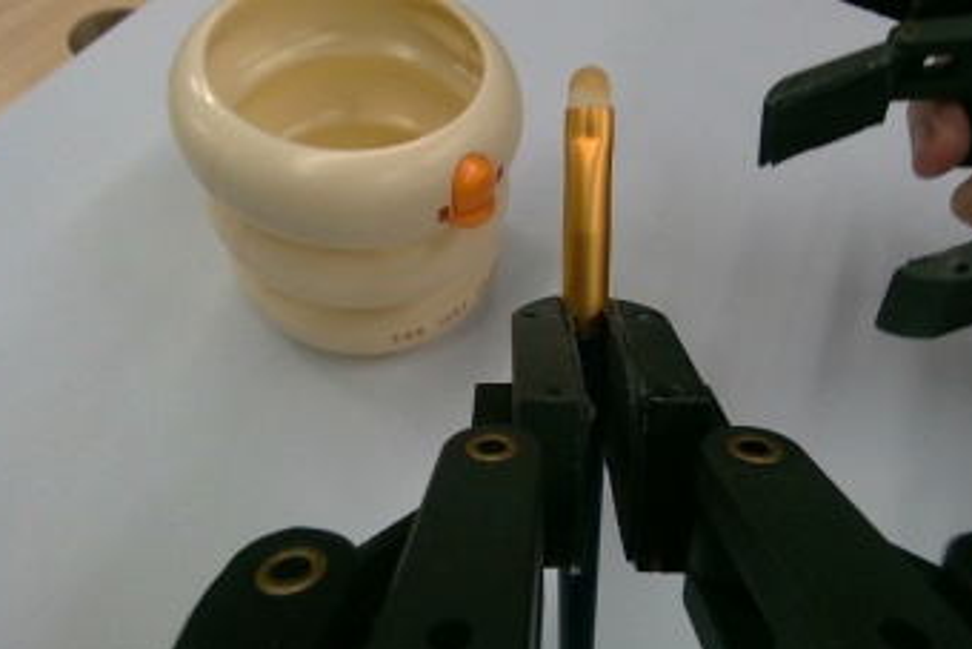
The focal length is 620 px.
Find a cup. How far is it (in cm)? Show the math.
Location: (347, 172)
Edges: (198, 178), (507, 178)
Size in the image = 507 - 198 = 309 px
Real size ≈ 8.3 cm
Distance from the camera = focal length · real size / size in the image = 620 · 8.3 / 309 = 16.7 cm
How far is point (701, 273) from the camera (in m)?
0.279
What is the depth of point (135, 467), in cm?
20.7
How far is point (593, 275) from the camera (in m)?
0.085
